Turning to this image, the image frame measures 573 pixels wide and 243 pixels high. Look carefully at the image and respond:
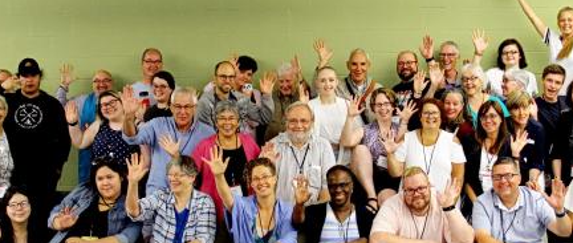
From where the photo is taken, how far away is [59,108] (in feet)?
18.2

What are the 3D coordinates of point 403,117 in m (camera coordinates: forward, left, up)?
(4.76, -0.77, 0.03)

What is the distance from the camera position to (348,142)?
4683 mm

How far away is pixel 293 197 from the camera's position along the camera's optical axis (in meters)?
4.34

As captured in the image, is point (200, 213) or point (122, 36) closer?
point (200, 213)

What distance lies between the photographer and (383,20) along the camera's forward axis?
6.14 m

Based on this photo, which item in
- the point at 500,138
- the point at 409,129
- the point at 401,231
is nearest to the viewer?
the point at 401,231

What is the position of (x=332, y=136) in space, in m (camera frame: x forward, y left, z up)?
(4.93, -0.31, -0.10)

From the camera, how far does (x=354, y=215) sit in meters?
3.84

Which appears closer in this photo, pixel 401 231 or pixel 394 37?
pixel 401 231

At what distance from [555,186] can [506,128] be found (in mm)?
731

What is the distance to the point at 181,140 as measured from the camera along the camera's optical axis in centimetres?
462

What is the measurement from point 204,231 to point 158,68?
2.60 metres

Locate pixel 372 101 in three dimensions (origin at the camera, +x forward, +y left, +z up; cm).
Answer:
(477, -56, 13)

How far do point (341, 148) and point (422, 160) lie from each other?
65cm

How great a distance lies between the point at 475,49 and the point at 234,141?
2619 mm

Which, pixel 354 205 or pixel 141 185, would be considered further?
pixel 141 185

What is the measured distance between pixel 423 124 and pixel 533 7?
2.32 metres

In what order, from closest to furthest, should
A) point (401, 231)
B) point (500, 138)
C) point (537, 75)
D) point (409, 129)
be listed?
point (401, 231) < point (500, 138) < point (409, 129) < point (537, 75)

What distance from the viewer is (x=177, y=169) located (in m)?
3.78

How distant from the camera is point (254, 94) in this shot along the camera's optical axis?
5.73 m

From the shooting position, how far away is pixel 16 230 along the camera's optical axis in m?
4.09

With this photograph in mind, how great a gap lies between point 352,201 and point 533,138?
3.90ft
